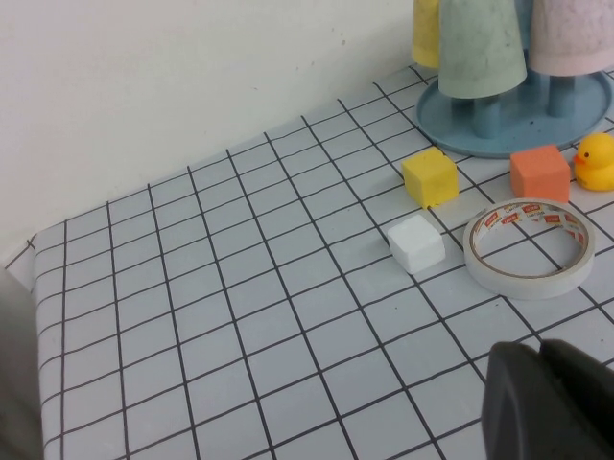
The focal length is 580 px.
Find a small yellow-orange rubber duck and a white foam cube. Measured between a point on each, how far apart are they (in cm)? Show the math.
Small yellow-orange rubber duck: at (593, 160), depth: about 46.3 cm
White foam cube: at (416, 243), depth: about 44.6 cm
Offset in the image plane: about 15.5 cm
Depth offset = 46.3 - 44.6 = 1.7 cm
Distance = sqrt(offset in the image plane^2 + depth offset^2) = sqrt(15.5^2 + 1.7^2) = 15.6 cm
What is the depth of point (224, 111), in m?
0.65
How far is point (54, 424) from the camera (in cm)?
44.3
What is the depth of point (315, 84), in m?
0.67
